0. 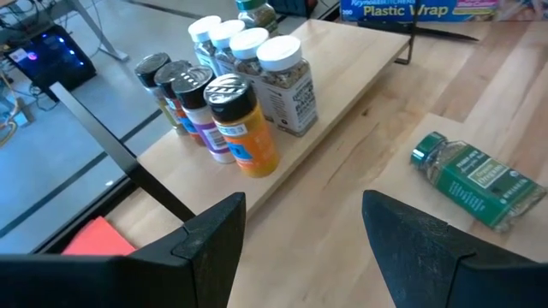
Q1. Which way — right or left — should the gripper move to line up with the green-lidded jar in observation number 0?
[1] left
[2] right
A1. [2] right

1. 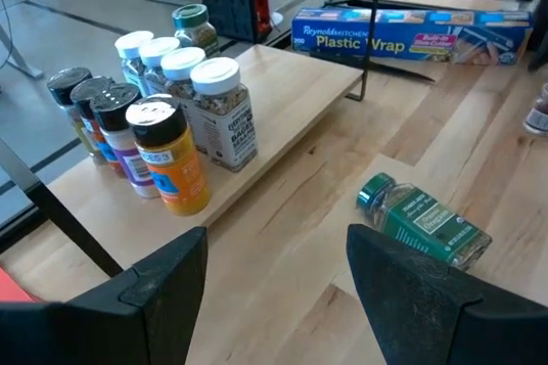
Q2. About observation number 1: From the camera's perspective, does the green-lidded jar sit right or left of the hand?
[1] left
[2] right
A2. [2] right

